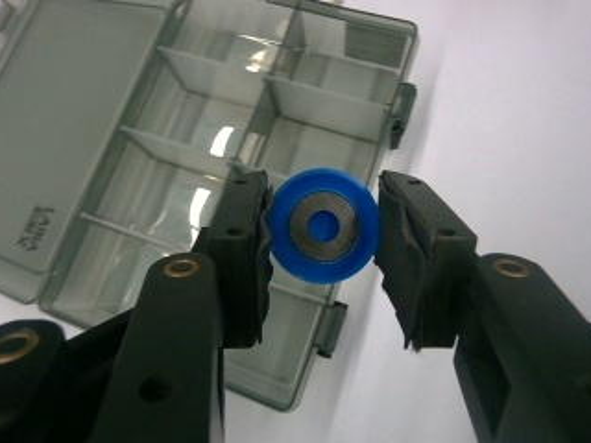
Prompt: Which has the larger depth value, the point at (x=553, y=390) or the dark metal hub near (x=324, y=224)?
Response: That would be the dark metal hub near (x=324, y=224).

